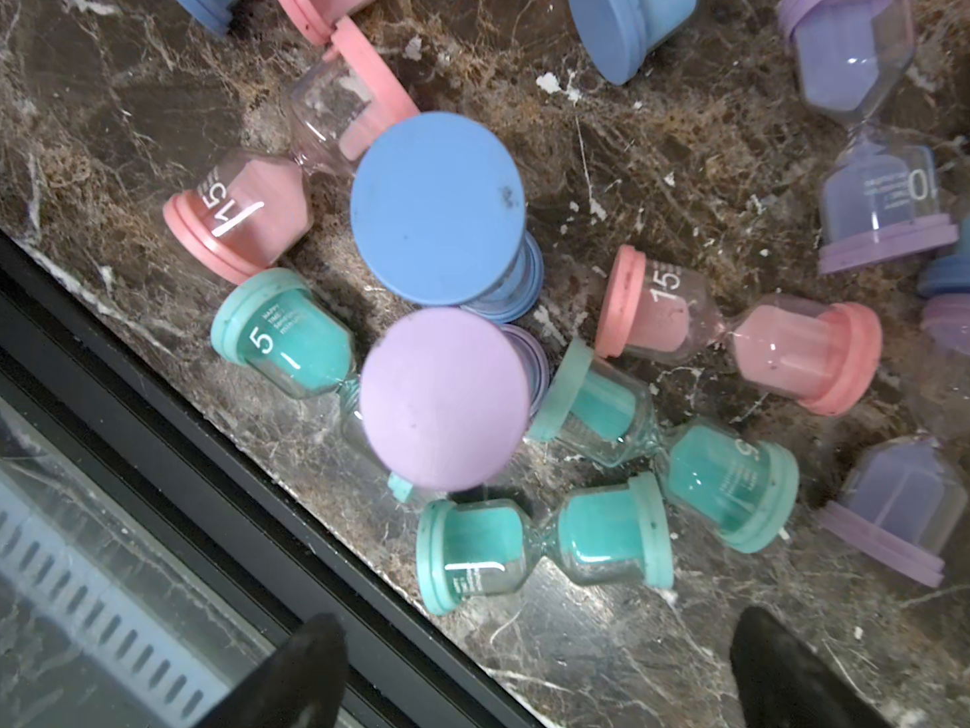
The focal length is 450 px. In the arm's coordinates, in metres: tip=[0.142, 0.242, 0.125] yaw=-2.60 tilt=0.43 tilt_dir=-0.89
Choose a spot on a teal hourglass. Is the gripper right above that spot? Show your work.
Teal hourglass: at (544, 544)
Spot straight below the gripper: (557, 485)
Offset right in the picture: about -0.004 m
Offset up in the picture: about -0.016 m
Picture right, in the arm's axes = (cos(yaw), sin(yaw)) = (cos(-2.60), sin(-2.60)) = (-0.857, -0.516)
Picture up, in the arm's axes = (-sin(yaw), cos(yaw)) = (0.516, -0.857)
Move = offset right * picture right + offset up * picture up = -0.004 * (-0.857, -0.516) + (-0.016) * (0.516, -0.857) = (-0.005, 0.016) m
Goal = tip + move = (0.142, 0.242) + (-0.005, 0.016) = (0.137, 0.258) m
Length of the move = sqrt((-0.005)^2 + 0.016^2) = 0.017 m
Lined up (within 0.02 m)? 0.017 < 0.02, so yes
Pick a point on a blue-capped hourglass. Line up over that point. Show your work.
Blue-capped hourglass: at (439, 207)
Spot straight below the gripper: (557, 485)
Offset right in the picture: about -0.026 m
Offset up in the picture: about 0.089 m
Picture right, in the arm's axes = (cos(yaw), sin(yaw)) = (cos(-2.60), sin(-2.60)) = (-0.857, -0.516)
Picture up, in the arm's axes = (-sin(yaw), cos(yaw)) = (0.516, -0.857)
Move = offset right * picture right + offset up * picture up = -0.026 * (-0.857, -0.516) + 0.089 * (0.516, -0.857) = (0.068, -0.063) m
Goal = tip + move = (0.142, 0.242) + (0.068, -0.063) = (0.210, 0.179) m
Length of the move = sqrt(0.068^2 + (-0.063)^2) = 0.093 m
Lined up before moving (within 0.02 m)? 0.093 >= 0.02, so no
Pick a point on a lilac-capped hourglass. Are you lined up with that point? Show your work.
Lilac-capped hourglass: at (445, 398)
Spot straight below the gripper: (557, 485)
Offset right in the picture: about -0.024 m
Offset up in the picture: about 0.046 m
Picture right, in the arm's axes = (cos(yaw), sin(yaw)) = (cos(-2.60), sin(-2.60)) = (-0.857, -0.516)
Picture up, in the arm's axes = (-sin(yaw), cos(yaw)) = (0.516, -0.857)
Move = offset right * picture right + offset up * picture up = -0.024 * (-0.857, -0.516) + 0.046 * (0.516, -0.857) = (0.044, -0.027) m
Goal = tip + move = (0.142, 0.242) + (0.044, -0.027) = (0.186, 0.215) m
Length of the move = sqrt(0.044^2 + (-0.027)^2) = 0.052 m
Lined up (within 0.02 m)? 0.052 >= 0.02, so no
